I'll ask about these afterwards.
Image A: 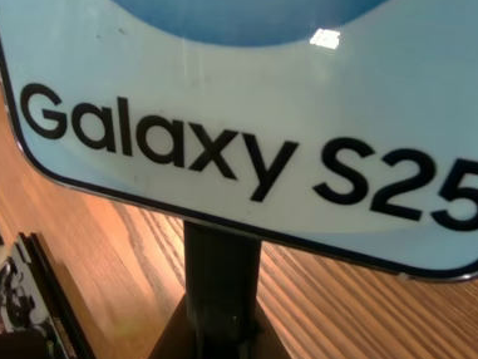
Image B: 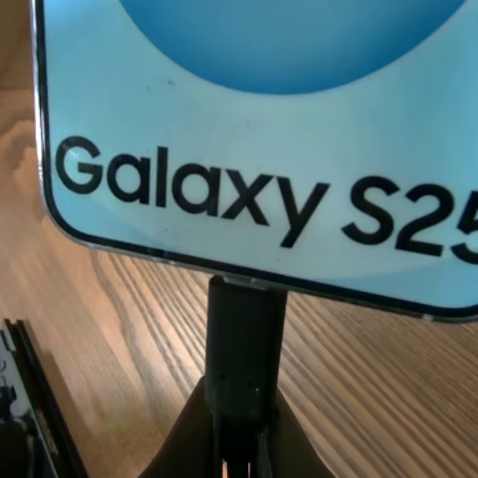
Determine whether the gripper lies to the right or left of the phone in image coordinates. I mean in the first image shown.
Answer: left
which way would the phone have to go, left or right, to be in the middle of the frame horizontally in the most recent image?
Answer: left
